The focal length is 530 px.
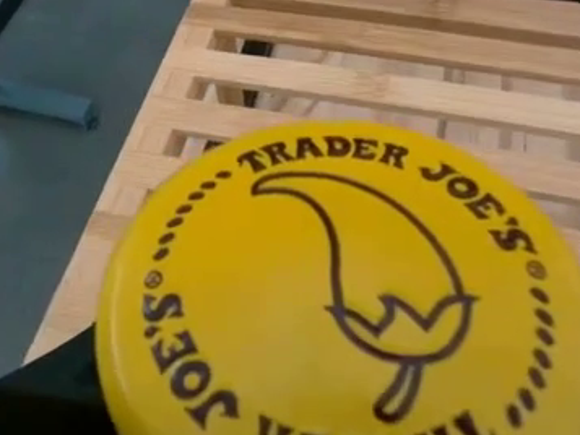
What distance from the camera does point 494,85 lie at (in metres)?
0.223

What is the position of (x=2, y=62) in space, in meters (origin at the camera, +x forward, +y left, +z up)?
(1.736, 1.006, 0.542)

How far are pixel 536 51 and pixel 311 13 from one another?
0.095 metres

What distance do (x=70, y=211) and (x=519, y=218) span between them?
1.499 metres

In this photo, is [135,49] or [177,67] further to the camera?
[135,49]

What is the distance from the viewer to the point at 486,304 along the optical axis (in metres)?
0.063

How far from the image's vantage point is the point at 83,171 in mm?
1495

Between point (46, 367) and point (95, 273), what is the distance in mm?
113

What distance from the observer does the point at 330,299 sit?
6.3cm

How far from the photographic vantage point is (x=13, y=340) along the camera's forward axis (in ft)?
4.075

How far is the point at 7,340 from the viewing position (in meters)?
1.242

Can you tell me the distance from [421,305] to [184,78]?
175 mm

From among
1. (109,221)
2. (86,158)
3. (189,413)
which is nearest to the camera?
(189,413)

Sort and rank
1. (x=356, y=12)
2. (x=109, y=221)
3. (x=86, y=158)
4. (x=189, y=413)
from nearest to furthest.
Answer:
(x=189, y=413) → (x=109, y=221) → (x=356, y=12) → (x=86, y=158)

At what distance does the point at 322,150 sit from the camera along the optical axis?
7.6 cm

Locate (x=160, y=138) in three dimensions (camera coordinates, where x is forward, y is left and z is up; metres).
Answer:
(0.198, 0.050, 0.030)

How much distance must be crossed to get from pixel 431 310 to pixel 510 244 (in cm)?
1.4

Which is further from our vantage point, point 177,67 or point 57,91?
point 57,91

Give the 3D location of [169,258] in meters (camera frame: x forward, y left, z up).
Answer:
(0.066, 0.015, -0.005)

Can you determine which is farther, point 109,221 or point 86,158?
point 86,158

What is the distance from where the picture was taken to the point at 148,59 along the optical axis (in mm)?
1723

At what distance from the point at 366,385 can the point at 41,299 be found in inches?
55.32

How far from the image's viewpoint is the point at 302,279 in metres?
0.064
